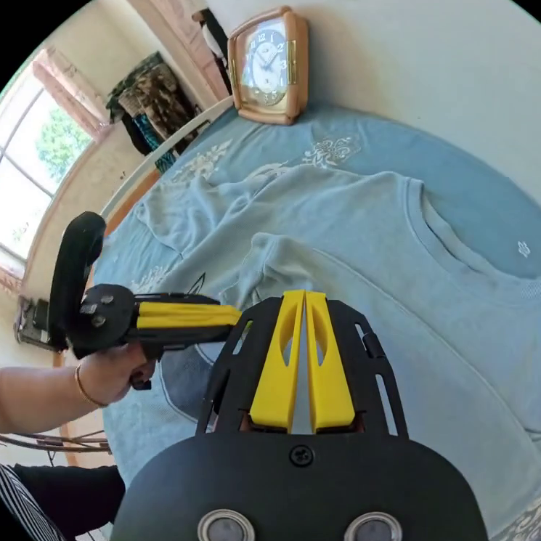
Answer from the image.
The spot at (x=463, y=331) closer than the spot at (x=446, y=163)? Yes
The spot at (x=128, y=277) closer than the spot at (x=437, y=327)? No
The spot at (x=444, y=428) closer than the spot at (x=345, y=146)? Yes
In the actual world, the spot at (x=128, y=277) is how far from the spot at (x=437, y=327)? 30.7 inches
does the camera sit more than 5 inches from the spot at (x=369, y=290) Yes
